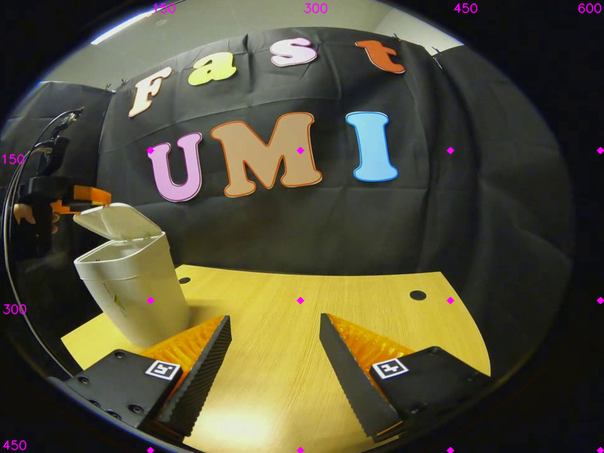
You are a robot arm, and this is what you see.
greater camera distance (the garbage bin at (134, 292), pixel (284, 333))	pixel (284, 333)
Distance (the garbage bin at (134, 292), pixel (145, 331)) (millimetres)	126
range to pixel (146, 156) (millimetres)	714
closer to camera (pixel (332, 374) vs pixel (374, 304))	pixel (332, 374)
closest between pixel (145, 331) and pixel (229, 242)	pixel (145, 331)
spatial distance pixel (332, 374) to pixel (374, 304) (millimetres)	294
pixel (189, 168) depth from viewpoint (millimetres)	724
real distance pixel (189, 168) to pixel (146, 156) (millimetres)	283
